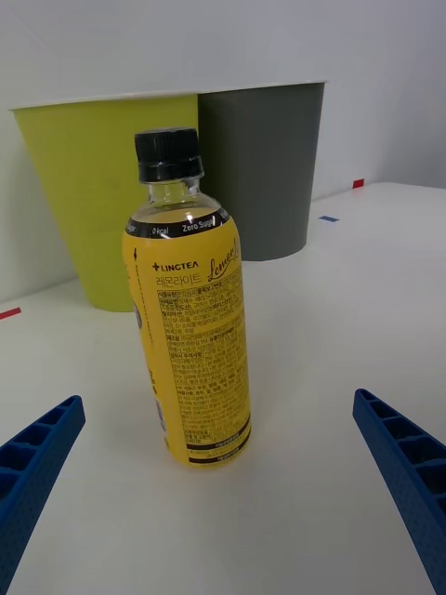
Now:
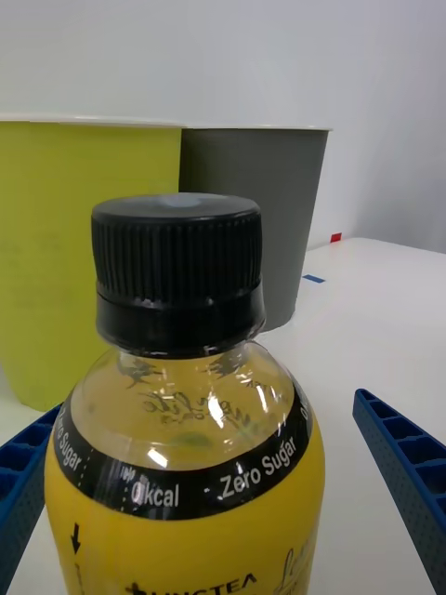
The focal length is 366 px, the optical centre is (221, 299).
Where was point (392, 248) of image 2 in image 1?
[413, 190]
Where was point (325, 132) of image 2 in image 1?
[322, 84]
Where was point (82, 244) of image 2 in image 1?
[131, 182]
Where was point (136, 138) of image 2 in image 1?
[163, 104]
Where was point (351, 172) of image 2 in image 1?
[371, 118]
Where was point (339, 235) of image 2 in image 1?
[362, 181]
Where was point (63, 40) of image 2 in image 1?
[108, 28]
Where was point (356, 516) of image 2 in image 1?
[322, 359]
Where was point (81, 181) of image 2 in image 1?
[128, 137]
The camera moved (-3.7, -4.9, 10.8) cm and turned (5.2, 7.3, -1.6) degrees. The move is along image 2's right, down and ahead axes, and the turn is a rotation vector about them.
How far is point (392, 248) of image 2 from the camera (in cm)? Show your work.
Same point in image 1: (413, 190)
Lens distortion: small
Without the rotation = (413, 190) rotated by (-5.2, -7.3, 1.6) degrees = (356, 235)
Disparity in x = 356 - 392 = -36 px
Pixels from centre = 356 - 221 = 135 px
Depth = (focal length * move right - pixels from centre * move ahead) / disparity = (366 * (-3.7) - 135 * 10.8) / (-36) = (-1354.2 - 1458) / (-36) = -2812.2 / (-36) = 78.1 cm
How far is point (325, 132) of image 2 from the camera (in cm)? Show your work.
Same point in image 1: (322, 84)
Lens distortion: small
Without the rotation = (322, 84) rotated by (-5.2, -7.3, 1.6) degrees = (275, 133)
Disparity in x = 275 - 325 = -50 px
Pixels from centre = 275 - 221 = 54 px
Depth = (focal length * move right - pixels from centre * move ahead) / disparity = (366 * (-3.7) - 54 * 10.8) / (-50) = (-1354.2 - 583.2) / (-50) = -1937.4 / (-50) = 38.7 cm
